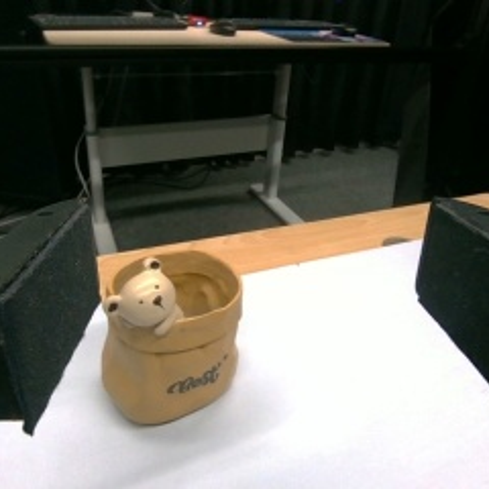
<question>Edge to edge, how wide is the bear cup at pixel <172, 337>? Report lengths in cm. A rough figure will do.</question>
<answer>Around 7 centimetres, I'd say.</answer>
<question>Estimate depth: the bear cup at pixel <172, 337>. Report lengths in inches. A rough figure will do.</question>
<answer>Maybe 9 inches.</answer>
